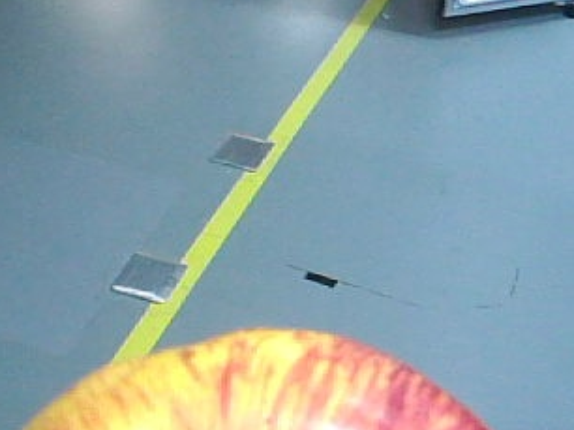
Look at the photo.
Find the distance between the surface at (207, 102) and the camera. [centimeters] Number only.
227.6
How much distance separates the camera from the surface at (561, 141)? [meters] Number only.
2.126
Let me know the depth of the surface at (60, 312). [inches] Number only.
68.7
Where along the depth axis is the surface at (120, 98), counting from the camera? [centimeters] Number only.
229.5
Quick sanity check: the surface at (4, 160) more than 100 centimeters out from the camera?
yes
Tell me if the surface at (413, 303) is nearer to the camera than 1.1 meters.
no
